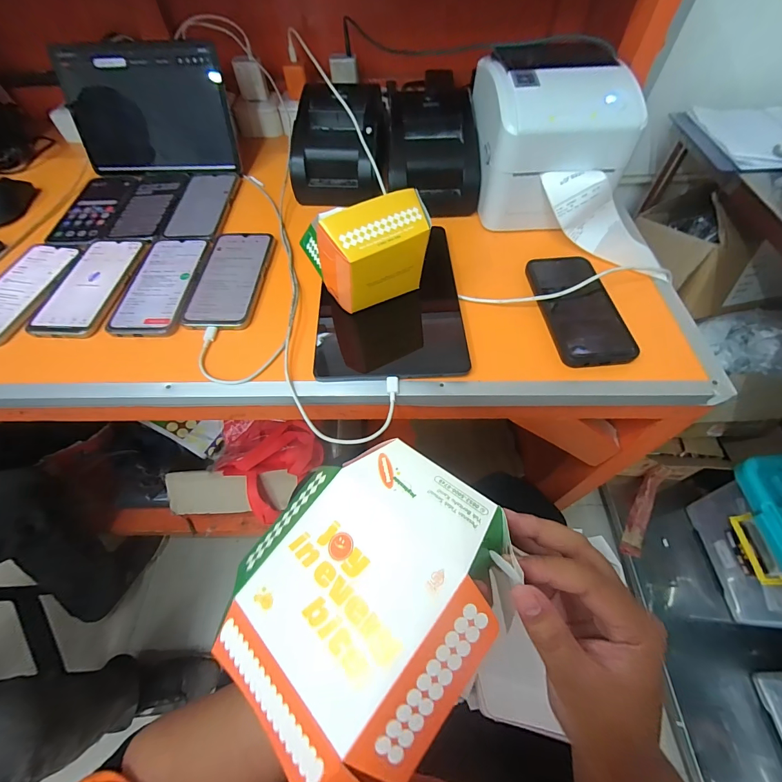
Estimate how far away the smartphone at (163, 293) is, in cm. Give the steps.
Edge pixels: (108, 331), (207, 242)
Actual size across the view ≈ 17.1 cm
Size in pixels = √((207 − 108)² + (331 − 242)²) = 133 px
Focal length ≈ 370 px
Depth = focal length × actual size ÷ size in pixels = 370 × 17.1 ÷ 133 = 47.6 cm
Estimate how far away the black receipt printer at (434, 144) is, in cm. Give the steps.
Edge pixels: (436, 71), (435, 217)
Actual size across the view ≈ 21.4 cm
Size in pixels = √((436 − 435)² + (217 − 71)²) = 146 px
Depth = focal length × actual size ÷ size in pixels = 370 × 21.4 ÷ 146 = 54.2 cm
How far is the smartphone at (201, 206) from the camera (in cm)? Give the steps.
Edge pixels: (163, 236), (237, 176)
Actual size across the view ≈ 14.4 cm
Size in pixels = √((237 − 163)² + (236 − 176)²) = 95 px
Depth = focal length × actual size ÷ size in pixels = 370 × 14.4 ÷ 95 = 56.1 cm
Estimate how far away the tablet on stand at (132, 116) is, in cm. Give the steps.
Edge pixels: (50, 46), (239, 169)
Actual size across the view ≈ 35.9 cm
Size in pixels = √((239 − 50)² + (169 − 46)²) = 225 px
Depth = focal length × actual size ÷ size in pixels = 370 × 35.9 ÷ 225 = 59.0 cm
